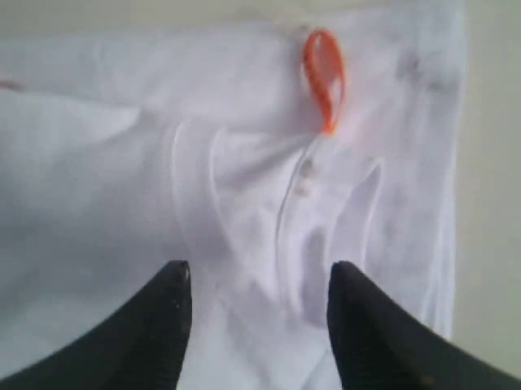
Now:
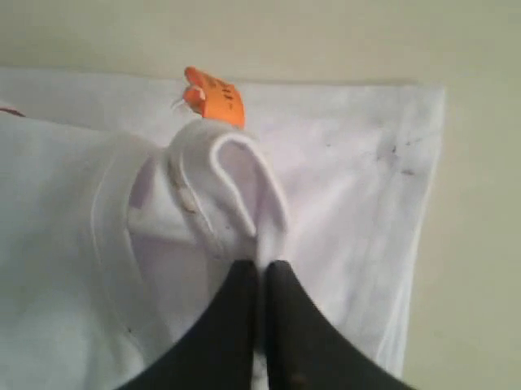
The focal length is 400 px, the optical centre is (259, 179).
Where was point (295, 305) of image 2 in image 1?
on the gripper
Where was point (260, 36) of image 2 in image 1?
out of view
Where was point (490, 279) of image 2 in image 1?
out of view
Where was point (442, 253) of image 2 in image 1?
[479, 146]
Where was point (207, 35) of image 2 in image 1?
out of view
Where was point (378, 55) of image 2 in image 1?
out of view
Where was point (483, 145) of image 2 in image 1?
[514, 17]
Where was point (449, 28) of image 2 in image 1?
out of view
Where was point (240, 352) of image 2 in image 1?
on the gripper
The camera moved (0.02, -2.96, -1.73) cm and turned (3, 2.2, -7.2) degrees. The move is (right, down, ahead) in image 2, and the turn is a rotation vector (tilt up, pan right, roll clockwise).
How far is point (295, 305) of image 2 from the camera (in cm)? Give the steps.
Match in image 1: it moves with the camera, so can't triangulate
Depth by eye ≈ 9.0 cm
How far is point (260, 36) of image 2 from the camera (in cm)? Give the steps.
Match in image 1: out of view, so can't triangulate
Depth by eye ≈ 23.3 cm
